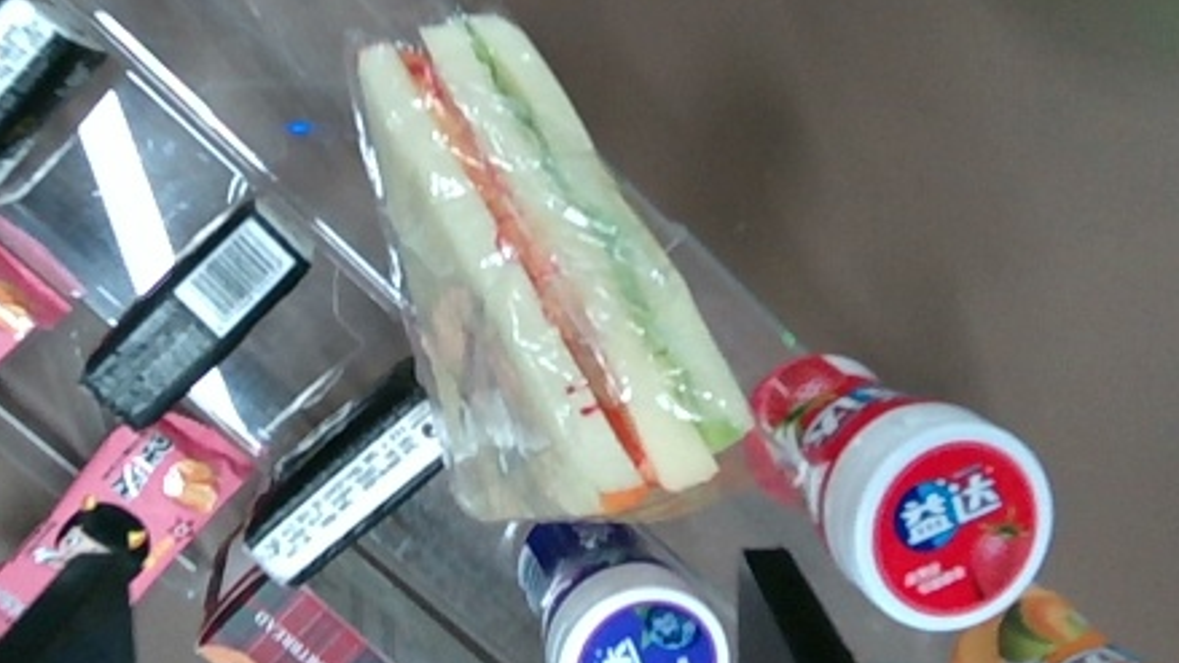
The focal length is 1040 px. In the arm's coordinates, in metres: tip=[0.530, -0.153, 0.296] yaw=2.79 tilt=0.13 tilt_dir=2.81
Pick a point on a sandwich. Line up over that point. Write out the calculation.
Sandwich: pixel (538, 269)
Going straight down, the gripper lands at: (413, 334)
Gap right in the image ≈ 0.029 m
Gap up in the image ≈ 0.026 m
Image right, in the arm's axes = (cos(yaw), sin(yaw)) = (cos(2.79), sin(2.79)) = (-0.939, 0.344)
Image up, in the arm's axes = (-sin(yaw), cos(yaw)) = (-0.344, -0.939)
Move = gap right × image right + gap up × image up = 0.029 × (-0.939, 0.344) + 0.026 × (-0.344, -0.939) = (-0.036, -0.014) m
Target = tip + move = (0.530, -0.153) + (-0.036, -0.014) = (0.494, -0.167) m
Distance to move = √((-0.036)² + (-0.014)²) = 0.039 m
Lined up before moving (within 0.02 m)? 0.039 ≥ 0.02, so no
